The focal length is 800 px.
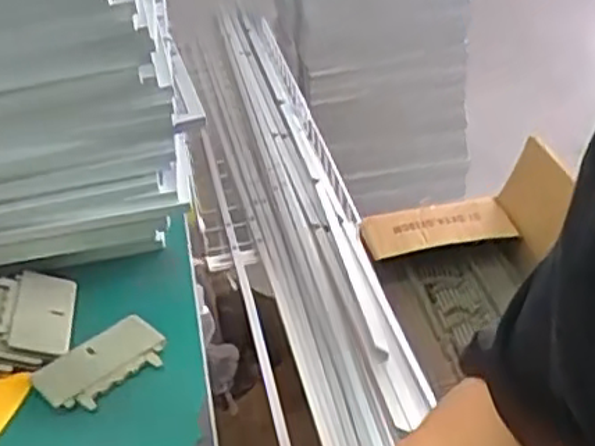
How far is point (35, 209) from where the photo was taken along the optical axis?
0.568 metres

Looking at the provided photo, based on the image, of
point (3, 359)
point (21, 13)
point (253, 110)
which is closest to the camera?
point (21, 13)

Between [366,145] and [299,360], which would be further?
[366,145]

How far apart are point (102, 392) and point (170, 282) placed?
12.7 cm

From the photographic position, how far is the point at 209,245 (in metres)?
0.981

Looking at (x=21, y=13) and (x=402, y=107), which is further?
(x=402, y=107)

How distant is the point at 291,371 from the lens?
1.096 m

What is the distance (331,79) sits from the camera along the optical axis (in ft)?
5.408

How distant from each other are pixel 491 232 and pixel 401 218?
0.479 ft

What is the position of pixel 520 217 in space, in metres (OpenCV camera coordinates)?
(0.346, -0.009, 1.232)

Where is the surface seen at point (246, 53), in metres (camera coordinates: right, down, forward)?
(-0.090, -0.302, 1.420)

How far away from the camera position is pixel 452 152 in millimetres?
1744

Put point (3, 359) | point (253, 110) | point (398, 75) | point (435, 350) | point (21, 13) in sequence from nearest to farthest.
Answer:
1. point (21, 13)
2. point (3, 359)
3. point (435, 350)
4. point (253, 110)
5. point (398, 75)

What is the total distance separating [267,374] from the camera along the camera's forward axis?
1084 mm

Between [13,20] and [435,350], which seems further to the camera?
[435,350]

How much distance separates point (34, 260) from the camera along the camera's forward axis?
0.606 m

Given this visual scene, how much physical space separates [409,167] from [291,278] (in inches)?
32.25

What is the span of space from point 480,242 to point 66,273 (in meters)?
0.765

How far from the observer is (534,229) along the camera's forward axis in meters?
1.224

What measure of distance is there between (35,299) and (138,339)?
0.287 feet

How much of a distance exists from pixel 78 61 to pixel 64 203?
0.342 feet

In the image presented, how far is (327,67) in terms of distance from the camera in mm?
1630

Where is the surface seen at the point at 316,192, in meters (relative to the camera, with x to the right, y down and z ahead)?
(0.024, -0.039, 1.018)
